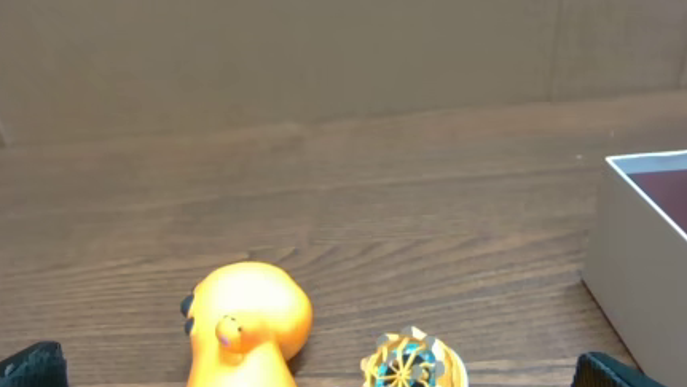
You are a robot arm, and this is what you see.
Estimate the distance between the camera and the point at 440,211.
42.9 centimetres
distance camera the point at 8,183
54.0 centimetres
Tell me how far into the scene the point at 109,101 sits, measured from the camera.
59.4 centimetres
